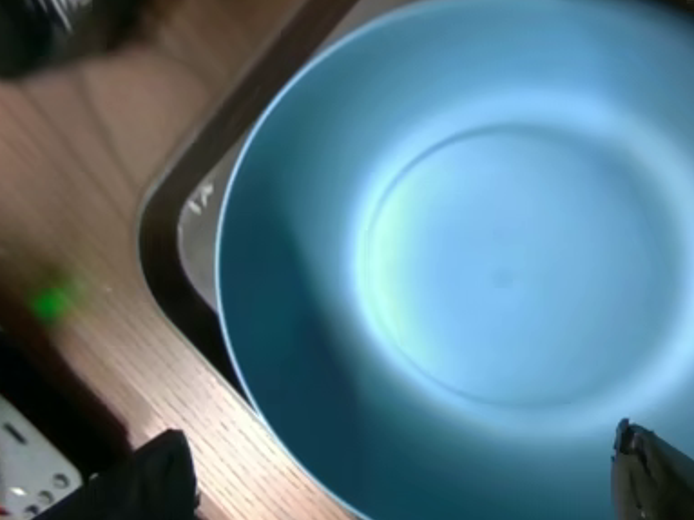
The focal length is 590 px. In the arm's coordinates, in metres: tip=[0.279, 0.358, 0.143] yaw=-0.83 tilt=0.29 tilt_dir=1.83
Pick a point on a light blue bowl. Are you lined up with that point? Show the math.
Light blue bowl: at (548, 247)
Spot straight below the gripper: (488, 245)
Error right in the picture ≈ 0.023 m
Error up in the picture ≈ 0.001 m
Picture right, in the arm's axes = (cos(yaw), sin(yaw)) = (cos(-0.83), sin(-0.83)) = (0.675, -0.738)
Picture up, in the arm's axes = (-sin(yaw), cos(yaw)) = (0.738, 0.675)
Move = error right × picture right + error up × picture up = 0.023 × (0.675, -0.738) + 0.001 × (0.738, 0.675) = (0.016, -0.016) m
Goal = tip + move = (0.279, 0.358) + (0.016, -0.016) = (0.295, 0.342) m
Distance to move = √(0.016² + (-0.016)²) = 0.023 m
Lined up (within 0.02 m)? 0.023 ≥ 0.02, so no
